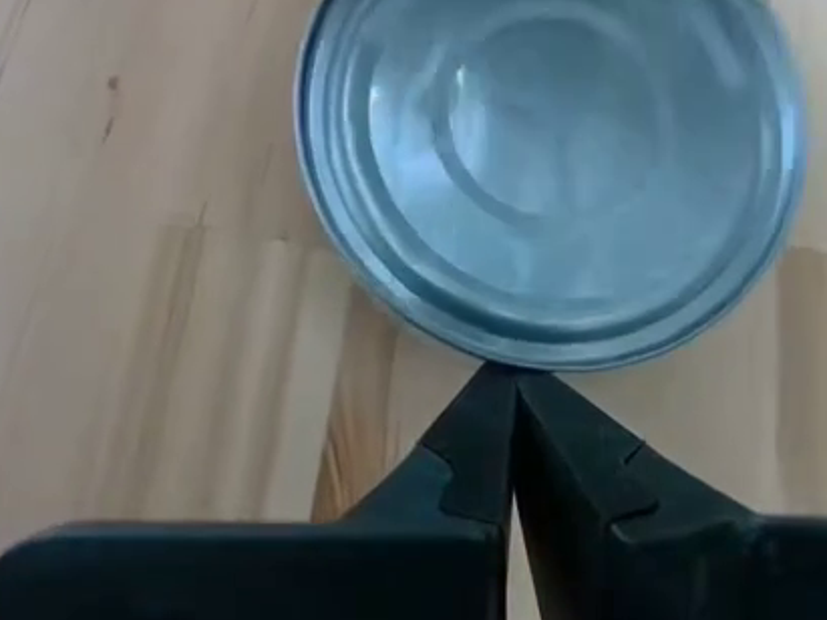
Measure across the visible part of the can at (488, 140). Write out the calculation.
Physical size: about 9.4 cm
Opposite edges: (298, 140), (803, 140)
Size in pixels = 803 - 298 = 505 px
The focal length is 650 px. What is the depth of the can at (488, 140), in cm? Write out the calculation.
Depth = focal length * physical size / size in pixels = 650 * 9.4 / 505 = 12.1 cm
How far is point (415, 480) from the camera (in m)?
0.065
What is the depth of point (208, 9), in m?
0.148
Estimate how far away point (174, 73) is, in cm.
14.3
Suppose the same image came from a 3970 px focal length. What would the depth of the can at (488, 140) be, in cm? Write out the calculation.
Depth = focal length * physical size / size in pixels = 3970 * 9.4 / 505 = 73.9 cm
